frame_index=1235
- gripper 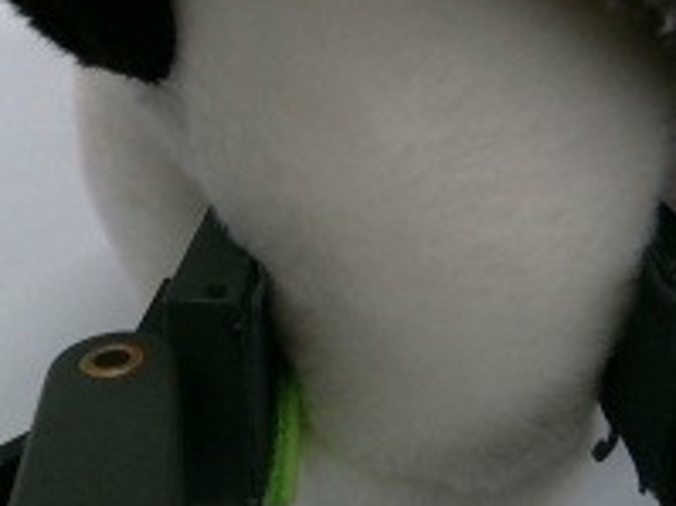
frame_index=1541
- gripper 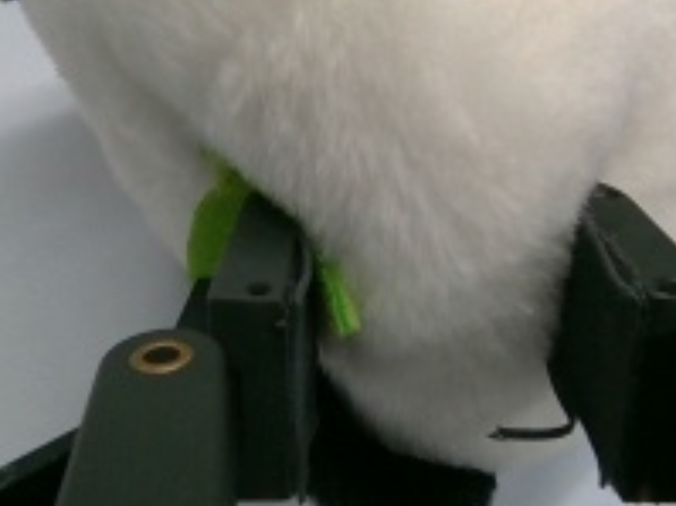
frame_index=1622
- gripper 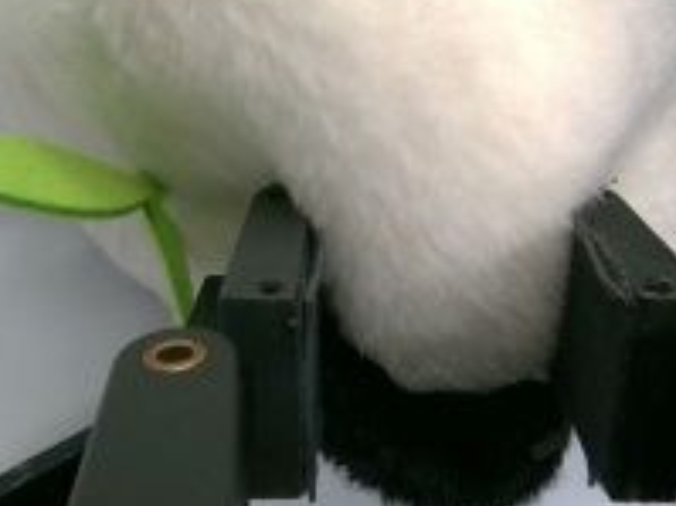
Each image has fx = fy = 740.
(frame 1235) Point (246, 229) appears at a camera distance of 8.6cm.
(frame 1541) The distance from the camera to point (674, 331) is 6.6cm.
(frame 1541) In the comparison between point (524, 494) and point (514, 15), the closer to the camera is point (514, 15).
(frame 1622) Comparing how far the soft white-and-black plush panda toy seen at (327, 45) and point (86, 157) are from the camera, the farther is point (86, 157).
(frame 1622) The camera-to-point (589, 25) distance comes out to 9.3cm.
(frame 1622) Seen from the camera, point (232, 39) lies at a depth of 8.3cm.
